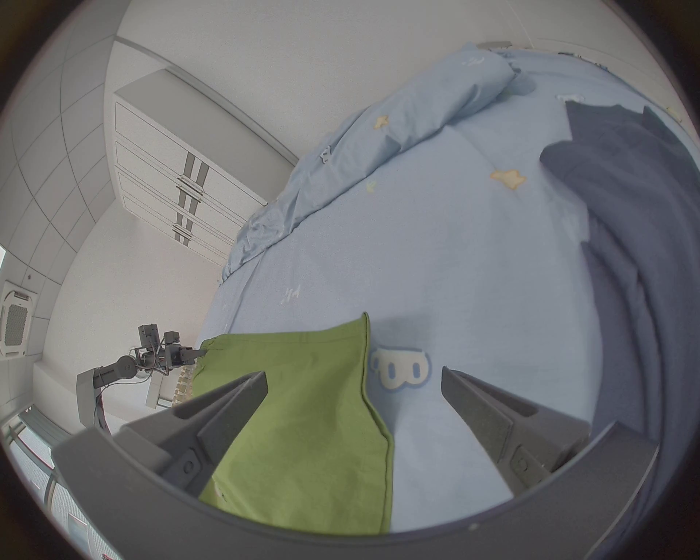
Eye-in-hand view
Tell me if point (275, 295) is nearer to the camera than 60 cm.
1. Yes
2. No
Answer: 1.
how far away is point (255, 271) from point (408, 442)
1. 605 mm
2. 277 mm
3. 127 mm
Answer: 1.
